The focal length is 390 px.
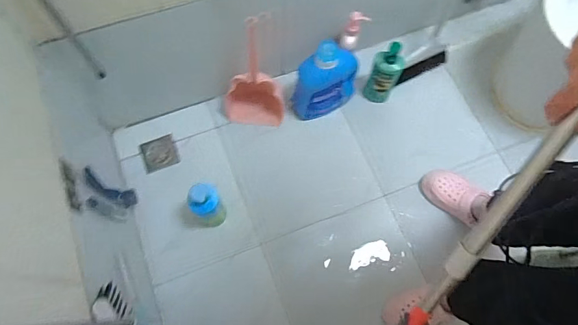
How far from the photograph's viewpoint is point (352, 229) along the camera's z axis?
4.044 ft

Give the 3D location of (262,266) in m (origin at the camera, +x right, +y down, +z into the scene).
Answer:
(-0.082, 0.314, 1.193)

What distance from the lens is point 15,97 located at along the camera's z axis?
89.7 centimetres

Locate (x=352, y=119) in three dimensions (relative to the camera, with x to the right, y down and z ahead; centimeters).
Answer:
(21.1, -14.2, 131.3)

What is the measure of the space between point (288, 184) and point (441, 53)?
69.3 centimetres

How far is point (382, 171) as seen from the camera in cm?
125.9

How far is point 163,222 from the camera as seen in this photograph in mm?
1171

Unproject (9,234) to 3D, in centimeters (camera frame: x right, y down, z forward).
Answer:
(-66.0, 16.9, 93.0)

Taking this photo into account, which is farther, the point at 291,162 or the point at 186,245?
the point at 291,162

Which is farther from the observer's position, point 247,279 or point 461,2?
point 461,2

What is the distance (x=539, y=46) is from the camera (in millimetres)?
1369

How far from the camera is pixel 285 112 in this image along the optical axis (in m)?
1.323

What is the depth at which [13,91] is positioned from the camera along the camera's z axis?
0.889 meters

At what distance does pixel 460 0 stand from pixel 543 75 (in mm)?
387

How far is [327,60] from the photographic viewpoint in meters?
1.054

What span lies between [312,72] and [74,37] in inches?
23.77

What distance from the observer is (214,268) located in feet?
3.816

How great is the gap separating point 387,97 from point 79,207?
0.997 m

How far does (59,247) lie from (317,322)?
73.2 cm

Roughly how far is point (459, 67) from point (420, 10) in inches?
9.75

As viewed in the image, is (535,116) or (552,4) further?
(535,116)
